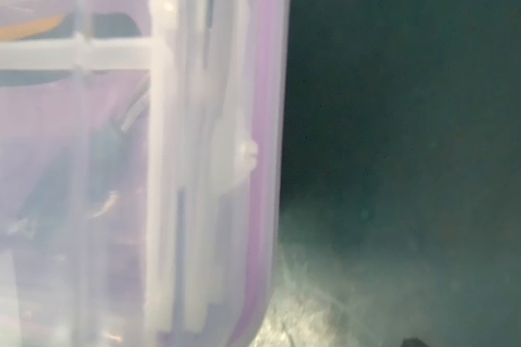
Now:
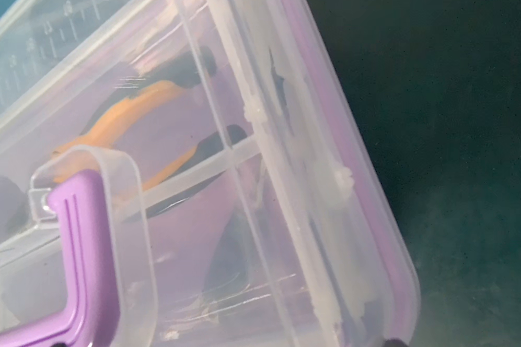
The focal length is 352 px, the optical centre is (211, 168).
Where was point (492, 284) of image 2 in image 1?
[383, 4]
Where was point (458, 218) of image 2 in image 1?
out of view
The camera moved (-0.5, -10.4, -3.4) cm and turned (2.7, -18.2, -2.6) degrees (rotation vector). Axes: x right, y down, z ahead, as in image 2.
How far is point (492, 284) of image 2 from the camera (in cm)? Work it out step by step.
In image 1: (383, 4)
Lens distortion: small, but non-square pixels can throw off triangulation
Depth by eye ≈ 15.8 cm
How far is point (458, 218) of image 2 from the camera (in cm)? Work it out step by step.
In image 1: out of view, so can't triangulate
Depth by eye ≈ 16.5 cm
